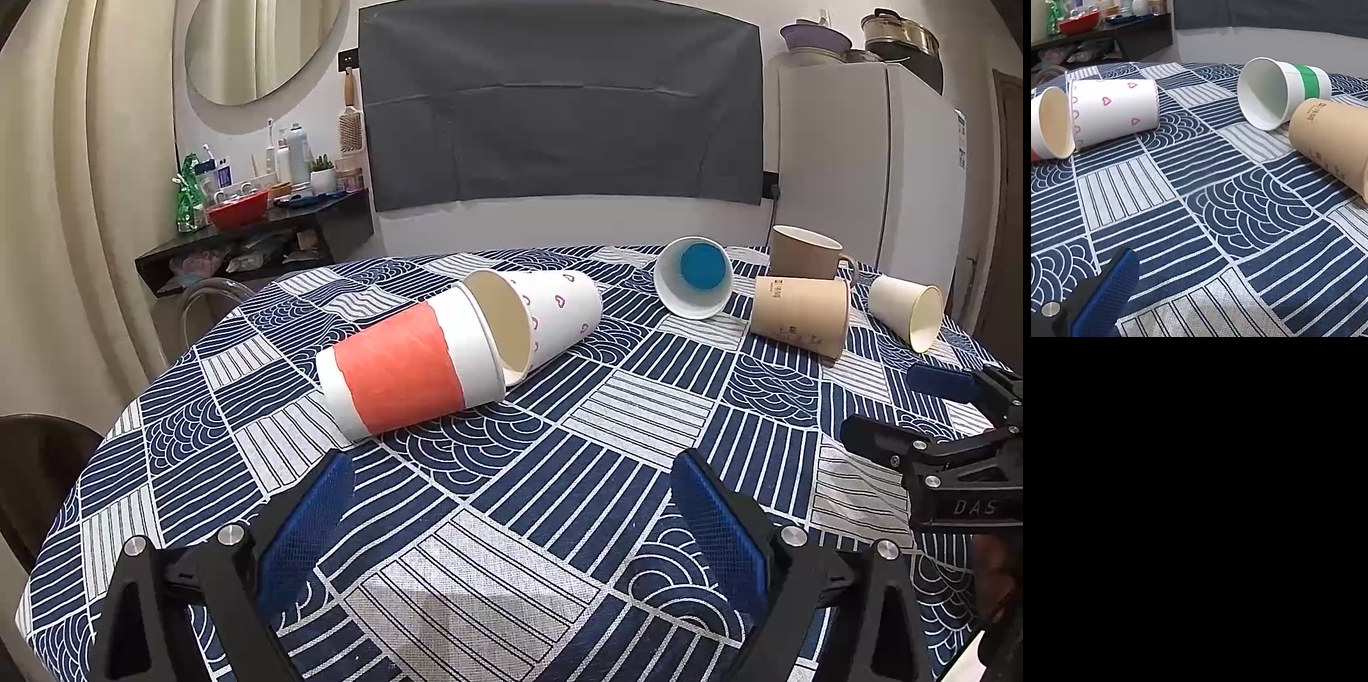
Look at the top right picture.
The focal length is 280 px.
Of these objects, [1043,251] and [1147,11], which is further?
[1147,11]

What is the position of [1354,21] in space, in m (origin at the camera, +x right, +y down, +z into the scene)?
(0.495, -0.501, 0.748)

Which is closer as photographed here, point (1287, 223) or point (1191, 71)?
point (1287, 223)

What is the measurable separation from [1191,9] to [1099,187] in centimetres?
95.8

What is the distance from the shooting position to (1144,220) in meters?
0.197

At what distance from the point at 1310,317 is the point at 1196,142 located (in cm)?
19.4

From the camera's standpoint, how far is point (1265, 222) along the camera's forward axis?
0.184m

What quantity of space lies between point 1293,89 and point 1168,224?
164mm

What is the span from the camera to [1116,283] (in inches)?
3.78

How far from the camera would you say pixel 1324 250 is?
0.157 m

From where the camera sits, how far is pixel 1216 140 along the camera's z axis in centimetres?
27.5

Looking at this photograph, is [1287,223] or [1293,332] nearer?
[1293,332]

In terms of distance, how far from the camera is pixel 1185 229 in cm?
18.7

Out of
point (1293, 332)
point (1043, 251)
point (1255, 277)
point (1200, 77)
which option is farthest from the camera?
point (1200, 77)

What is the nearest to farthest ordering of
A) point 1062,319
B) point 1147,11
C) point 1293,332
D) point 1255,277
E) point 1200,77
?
1. point 1062,319
2. point 1293,332
3. point 1255,277
4. point 1200,77
5. point 1147,11

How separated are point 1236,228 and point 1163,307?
0.235 feet

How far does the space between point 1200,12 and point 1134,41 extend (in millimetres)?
288

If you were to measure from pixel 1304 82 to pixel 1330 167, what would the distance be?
108 millimetres

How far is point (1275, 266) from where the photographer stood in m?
0.153

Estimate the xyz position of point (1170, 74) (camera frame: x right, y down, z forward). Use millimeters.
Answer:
(-54, -166, 485)

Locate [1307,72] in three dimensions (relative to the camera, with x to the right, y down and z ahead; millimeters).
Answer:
(110, -101, 267)

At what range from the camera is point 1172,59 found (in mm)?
1110

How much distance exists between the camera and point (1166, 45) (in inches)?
41.09
